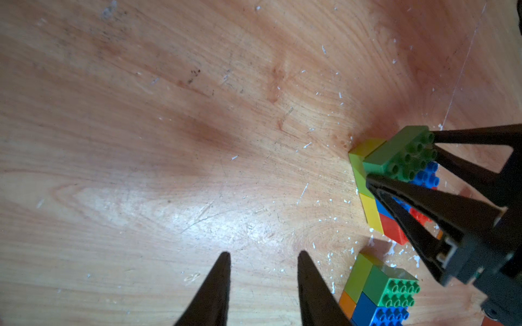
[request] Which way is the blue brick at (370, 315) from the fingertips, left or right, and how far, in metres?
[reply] right: 0.113 m
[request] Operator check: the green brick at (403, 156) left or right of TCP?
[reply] right
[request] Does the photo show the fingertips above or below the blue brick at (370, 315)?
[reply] above
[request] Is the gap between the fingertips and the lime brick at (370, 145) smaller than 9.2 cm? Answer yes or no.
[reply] no
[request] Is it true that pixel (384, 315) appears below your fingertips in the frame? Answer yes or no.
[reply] yes
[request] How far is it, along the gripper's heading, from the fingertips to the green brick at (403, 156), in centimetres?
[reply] 8.3 cm
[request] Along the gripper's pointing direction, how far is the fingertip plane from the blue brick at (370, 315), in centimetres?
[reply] 4.0 cm
